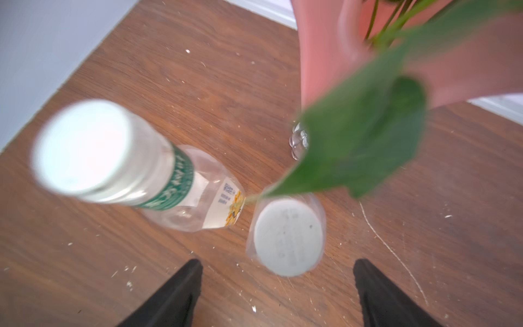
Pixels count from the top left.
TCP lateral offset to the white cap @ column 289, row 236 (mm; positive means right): 11
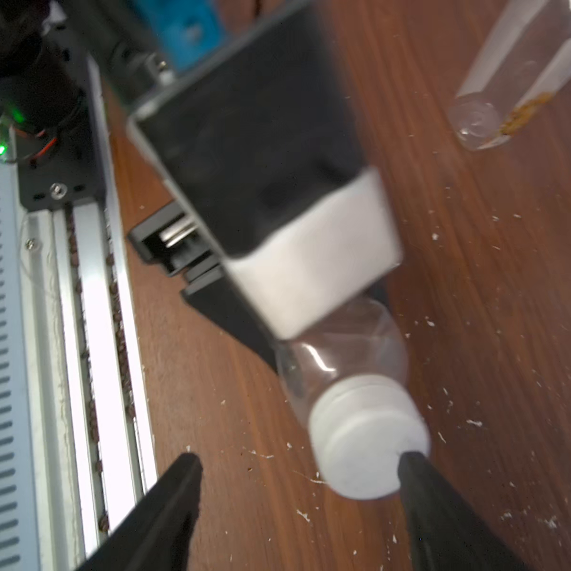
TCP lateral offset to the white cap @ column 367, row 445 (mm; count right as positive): 26
